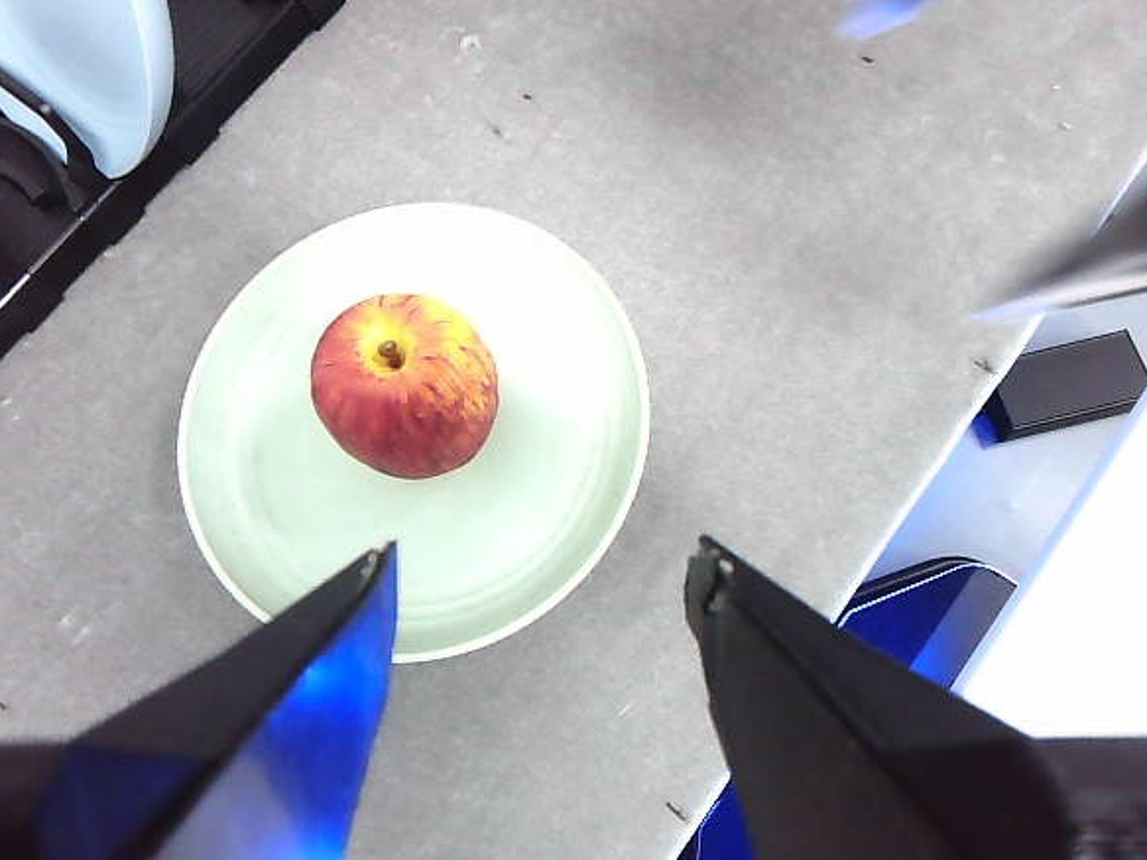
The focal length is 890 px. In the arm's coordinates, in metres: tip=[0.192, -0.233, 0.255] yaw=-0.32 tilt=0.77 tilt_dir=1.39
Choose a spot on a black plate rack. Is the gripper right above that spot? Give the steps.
Black plate rack: at (20, 272)
Spot straight below the gripper: (636, 708)
Gap right in the picture ≈ -0.282 m
Gap up in the picture ≈ 0.199 m
Picture right, in the arm's axes = (cos(yaw), sin(yaw)) = (cos(-0.32), sin(-0.32)) = (0.949, -0.315)
Picture up, in the arm's axes = (-sin(yaw), cos(yaw)) = (0.315, 0.949)
Move = gap right × picture right + gap up × picture up = -0.282 × (0.949, -0.315) + 0.199 × (0.315, 0.949) = (-0.205, 0.278) m
New position = tip + move = (0.192, -0.233) + (-0.205, 0.278) = (-0.013, 0.045) m
Distance to move = √((-0.205)² + 0.278²) = 0.345 m
Lined up (within 0.02 m)? 0.345 ≥ 0.02, so no
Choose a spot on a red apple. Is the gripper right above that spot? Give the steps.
Red apple: at (404, 382)
Spot straight below the gripper: (636, 708)
Gap right in the picture ≈ -0.069 m
Gap up in the picture ≈ 0.099 m
Picture right, in the arm's axes = (cos(yaw), sin(yaw)) = (cos(-0.32), sin(-0.32)) = (0.949, -0.315)
Picture up, in the arm's axes = (-sin(yaw), cos(yaw)) = (0.315, 0.949)
Move = gap right × picture right + gap up × picture up = -0.069 × (0.949, -0.315) + 0.099 × (0.315, 0.949) = (-0.034, 0.116) m
New position = tip + move = (0.192, -0.233) + (-0.034, 0.116) = (0.158, -0.117) m
Distance to move = √((-0.034)² + 0.116²) = 0.121 m
Lined up (within 0.02 m)? 0.121 ≥ 0.02, so no
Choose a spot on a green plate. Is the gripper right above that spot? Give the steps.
Green plate: at (532, 526)
Spot straight below the gripper: (636, 708)
Gap right in the picture ≈ -0.039 m
Gap up in the picture ≈ 0.071 m
Picture right, in the arm's axes = (cos(yaw), sin(yaw)) = (cos(-0.32), sin(-0.32)) = (0.949, -0.315)
Picture up, in the arm's axes = (-sin(yaw), cos(yaw)) = (0.315, 0.949)
Move = gap right × picture right + gap up × picture up = -0.039 × (0.949, -0.315) + 0.071 × (0.315, 0.949) = (-0.015, 0.080) m
New position = tip + move = (0.192, -0.233) + (-0.015, 0.080) = (0.177, -0.153) m
Distance to move = √((-0.015)² + 0.080²) = 0.081 m
Lined up (within 0.02 m)? 0.081 ≥ 0.02, so no
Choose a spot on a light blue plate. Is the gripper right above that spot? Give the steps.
Light blue plate: at (48, 24)
Spot straight below the gripper: (636, 708)
Gap right in the picture ≈ -0.263 m
Gap up in the picture ≈ 0.310 m
Picture right, in the arm's axes = (cos(yaw), sin(yaw)) = (cos(-0.32), sin(-0.32)) = (0.949, -0.315)
Picture up, in the arm's axes = (-sin(yaw), cos(yaw)) = (0.315, 0.949)
Move = gap right × picture right + gap up × picture up = -0.263 × (0.949, -0.315) + 0.310 × (0.315, 0.949) = (-0.152, 0.377) m
New position = tip + move = (0.192, -0.233) + (-0.152, 0.377) = (0.040, 0.144) m
Distance to move = √((-0.152)² + 0.377²) = 0.406 m
Lined up (within 0.02 m)? 0.406 ≥ 0.02, so no
